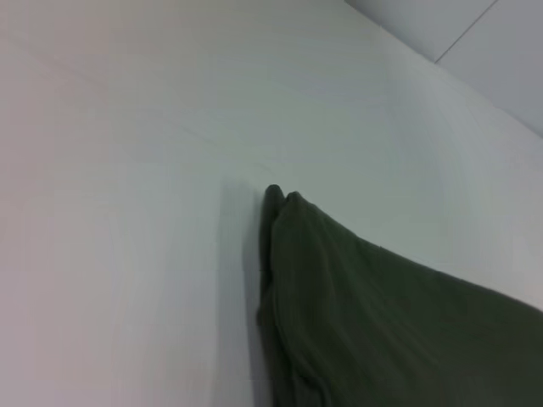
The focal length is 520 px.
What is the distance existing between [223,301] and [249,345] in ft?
0.088

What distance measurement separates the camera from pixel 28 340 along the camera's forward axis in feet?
0.663

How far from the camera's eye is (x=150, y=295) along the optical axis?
0.818ft

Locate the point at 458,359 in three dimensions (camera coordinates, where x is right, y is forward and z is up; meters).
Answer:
(0.133, 0.362, -0.106)

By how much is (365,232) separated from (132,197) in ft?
0.653

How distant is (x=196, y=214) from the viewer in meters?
0.307

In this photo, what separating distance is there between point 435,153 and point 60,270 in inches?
20.35

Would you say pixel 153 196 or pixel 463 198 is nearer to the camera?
pixel 153 196

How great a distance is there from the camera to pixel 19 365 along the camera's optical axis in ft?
0.637

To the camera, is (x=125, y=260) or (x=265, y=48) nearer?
(x=125, y=260)

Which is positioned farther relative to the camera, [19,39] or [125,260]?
[19,39]

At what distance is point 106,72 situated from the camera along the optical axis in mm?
345

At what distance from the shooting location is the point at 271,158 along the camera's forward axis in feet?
1.316

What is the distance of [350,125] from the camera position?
0.541 m

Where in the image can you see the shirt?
(382, 322)

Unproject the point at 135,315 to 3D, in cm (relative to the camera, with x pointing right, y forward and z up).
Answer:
(-6.0, 23.7, -5.0)

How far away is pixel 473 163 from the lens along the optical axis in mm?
710

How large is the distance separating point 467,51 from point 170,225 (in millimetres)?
852
